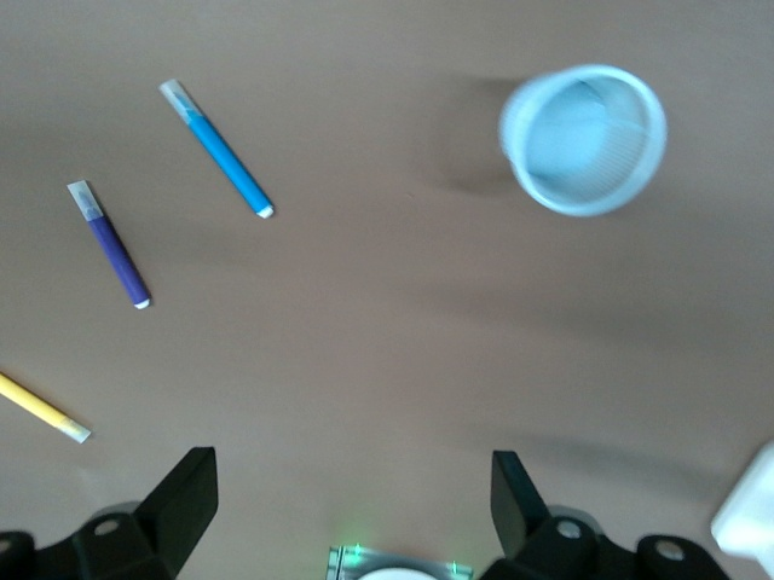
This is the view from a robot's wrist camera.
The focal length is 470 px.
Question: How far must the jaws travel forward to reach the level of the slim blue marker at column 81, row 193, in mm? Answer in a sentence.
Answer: The fingertips would draw even with the slim blue marker at column 81, row 193 after a forward move of 285 millimeters.

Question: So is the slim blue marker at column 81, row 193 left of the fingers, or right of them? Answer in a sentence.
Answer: The side of the gripper that the slim blue marker at column 81, row 193 is on is the left.

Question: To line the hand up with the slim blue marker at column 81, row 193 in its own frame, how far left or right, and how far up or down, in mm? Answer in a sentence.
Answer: In the gripper's frame, pointing the fingers straight at the slim blue marker at column 81, row 193 calls for a shift of 273 millimeters left and 119 millimeters up.

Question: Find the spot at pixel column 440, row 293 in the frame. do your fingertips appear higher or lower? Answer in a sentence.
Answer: In the frame, the fingertips appear lower than the spot at pixel column 440, row 293.

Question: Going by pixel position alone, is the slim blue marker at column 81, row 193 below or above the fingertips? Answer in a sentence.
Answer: The slim blue marker at column 81, row 193 appears above the fingertips in the camera image.

